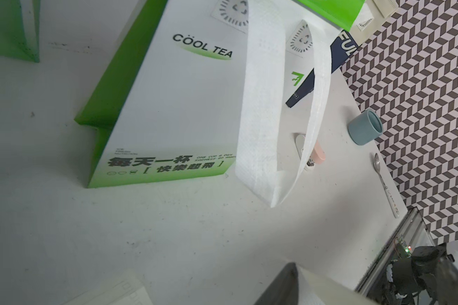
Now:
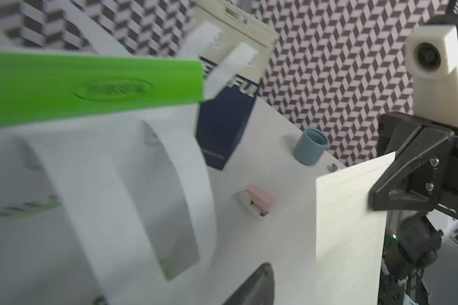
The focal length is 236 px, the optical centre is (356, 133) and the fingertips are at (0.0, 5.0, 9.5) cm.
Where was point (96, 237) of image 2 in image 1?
[250, 96]
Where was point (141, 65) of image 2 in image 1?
out of view
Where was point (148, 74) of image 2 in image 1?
out of view
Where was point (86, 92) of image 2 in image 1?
out of view
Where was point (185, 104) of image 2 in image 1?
[334, 26]
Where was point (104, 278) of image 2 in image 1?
[244, 135]
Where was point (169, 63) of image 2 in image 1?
out of view
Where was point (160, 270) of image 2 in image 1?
[276, 156]
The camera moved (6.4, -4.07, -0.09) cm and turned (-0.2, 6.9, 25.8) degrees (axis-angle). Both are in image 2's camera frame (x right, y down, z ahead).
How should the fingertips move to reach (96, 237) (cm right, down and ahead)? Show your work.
Match in image 1: (250, 96)
Lens distortion: small
Corrected for the turn = (250, 96) rotated by (0.2, -6.9, -25.8) degrees = (208, 152)
Disparity in x = 208 - 96 = 112 px
Pixels from centre = 208 - 356 = -148 px
Depth = (focal length * move right - pixels from centre * move ahead) / disparity = (236 * 6.4 - (-148) * (-0.09)) / 112 = (1510.4 - 13.32) / 112 = 1497.08 / 112 = 13.4 cm
Right of the camera ~ -14.9 cm
Down from the camera ~ 5.5 cm
Offset = (right, down, depth) - fingertips = (-14.9, 5.5, 13.4) - (0.0, 5.0, 9.5) = (-14.9, 0.5, 3.9) cm
Between the fingers? no
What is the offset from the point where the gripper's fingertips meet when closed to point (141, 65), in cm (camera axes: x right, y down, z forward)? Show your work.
Match in image 1: out of view, so can't triangulate
Depth ~ 15.3 cm
Right of the camera ~ -14.1 cm
Down from the camera ~ -4.2 cm
Offset = (right, down, depth) - fingertips = (-14.1, -4.2, 15.3) - (0.0, 5.0, 9.5) = (-14.1, -9.2, 5.8) cm
Between the fingers? no
